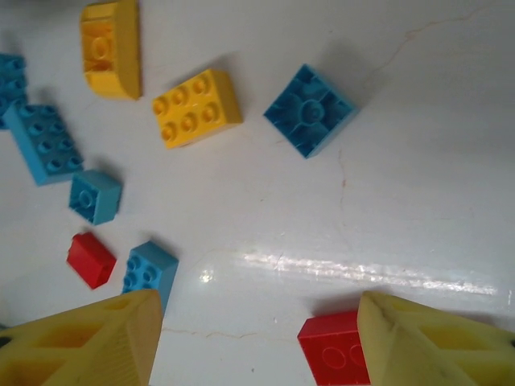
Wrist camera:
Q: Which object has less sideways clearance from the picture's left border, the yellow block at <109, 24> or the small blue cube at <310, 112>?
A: the yellow block
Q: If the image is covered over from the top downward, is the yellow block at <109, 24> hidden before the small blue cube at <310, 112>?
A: yes
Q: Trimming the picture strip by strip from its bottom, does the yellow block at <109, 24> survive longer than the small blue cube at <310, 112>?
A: yes
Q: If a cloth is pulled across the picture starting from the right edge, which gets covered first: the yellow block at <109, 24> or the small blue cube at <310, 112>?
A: the small blue cube
